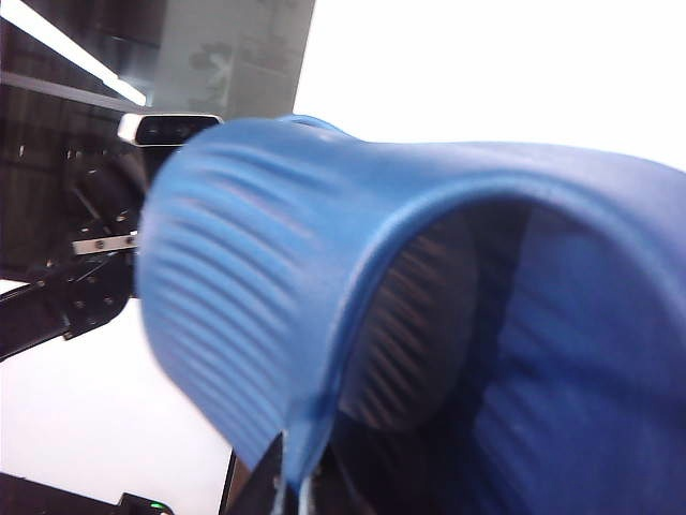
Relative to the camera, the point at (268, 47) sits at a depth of 2.81 meters.
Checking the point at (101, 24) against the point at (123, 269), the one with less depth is the point at (123, 269).
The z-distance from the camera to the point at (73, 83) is 2.68 meters.
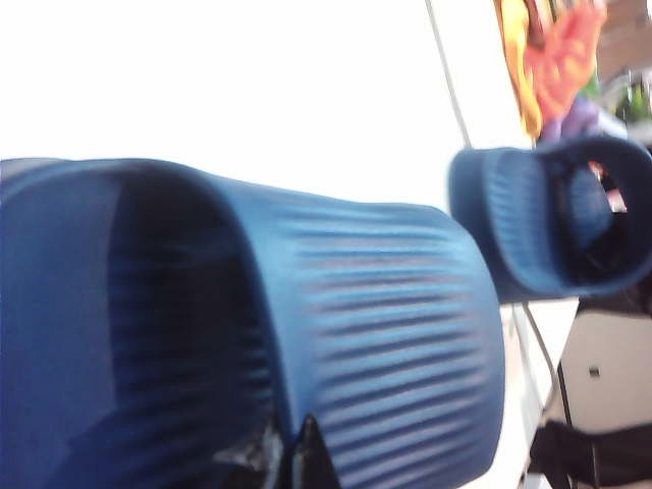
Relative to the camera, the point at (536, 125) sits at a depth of 0.75 meters.
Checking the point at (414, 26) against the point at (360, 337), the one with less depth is the point at (360, 337).
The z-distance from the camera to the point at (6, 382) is 0.09 meters.
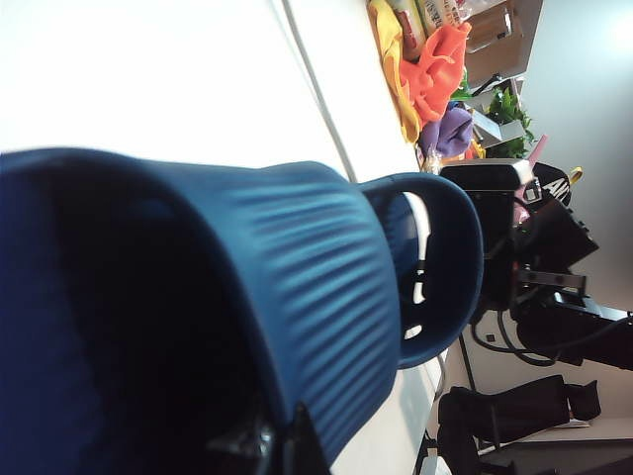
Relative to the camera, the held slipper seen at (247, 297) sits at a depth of 0.08 meters.
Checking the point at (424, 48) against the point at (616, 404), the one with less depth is the point at (424, 48).
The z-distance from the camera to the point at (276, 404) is 0.08 meters.
